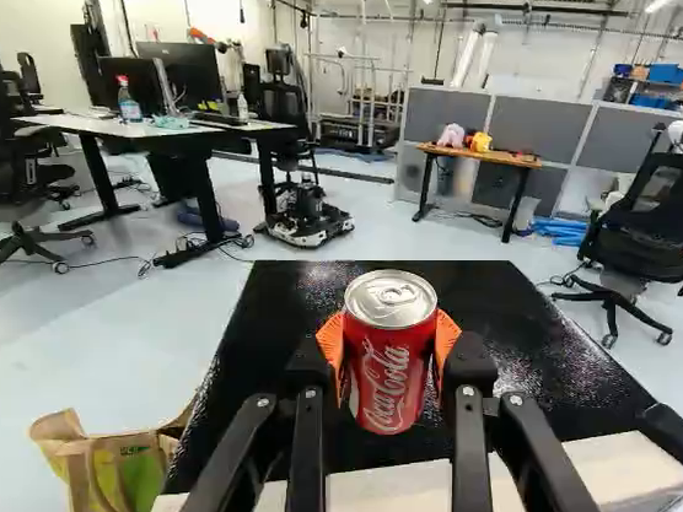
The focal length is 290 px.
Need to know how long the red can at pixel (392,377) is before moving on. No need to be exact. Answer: 113 mm
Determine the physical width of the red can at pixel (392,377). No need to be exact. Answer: 44 mm
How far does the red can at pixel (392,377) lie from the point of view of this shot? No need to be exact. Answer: 173 mm
